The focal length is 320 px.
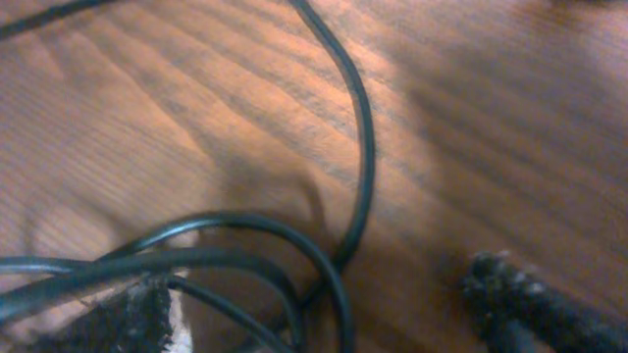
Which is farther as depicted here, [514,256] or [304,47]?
[304,47]

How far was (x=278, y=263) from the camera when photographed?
104 millimetres

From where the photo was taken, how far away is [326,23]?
0.403 ft

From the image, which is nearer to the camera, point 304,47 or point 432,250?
point 432,250

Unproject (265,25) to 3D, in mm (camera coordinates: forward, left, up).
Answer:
(125, 18, 59)

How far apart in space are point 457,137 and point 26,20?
185 mm

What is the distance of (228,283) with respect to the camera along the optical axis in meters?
0.100

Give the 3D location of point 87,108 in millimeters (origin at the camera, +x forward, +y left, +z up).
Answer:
(125, 88, 26)

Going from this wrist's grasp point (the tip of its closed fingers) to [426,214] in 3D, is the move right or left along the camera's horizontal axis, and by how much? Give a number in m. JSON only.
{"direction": "right", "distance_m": 0.037}

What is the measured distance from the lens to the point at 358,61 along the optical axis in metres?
0.118

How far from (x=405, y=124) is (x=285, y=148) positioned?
0.043 metres

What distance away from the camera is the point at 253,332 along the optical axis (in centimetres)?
9.6

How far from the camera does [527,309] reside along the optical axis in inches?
3.59

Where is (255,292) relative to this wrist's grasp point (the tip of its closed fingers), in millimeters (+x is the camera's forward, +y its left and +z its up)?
(4, 17, -2)

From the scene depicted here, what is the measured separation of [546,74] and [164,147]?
5.45 inches

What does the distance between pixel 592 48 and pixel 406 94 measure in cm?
6.6

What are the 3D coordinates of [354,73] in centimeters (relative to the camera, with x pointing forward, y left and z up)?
(11.7, -1.6, 3.8)

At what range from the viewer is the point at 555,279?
0.095m

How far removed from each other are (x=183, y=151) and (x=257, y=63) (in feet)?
0.142

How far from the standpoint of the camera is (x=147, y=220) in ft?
0.367

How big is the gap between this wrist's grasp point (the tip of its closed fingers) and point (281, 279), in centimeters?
1.0

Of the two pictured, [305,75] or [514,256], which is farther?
[305,75]

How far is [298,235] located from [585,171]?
9.4 centimetres

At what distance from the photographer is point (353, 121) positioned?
0.113 m
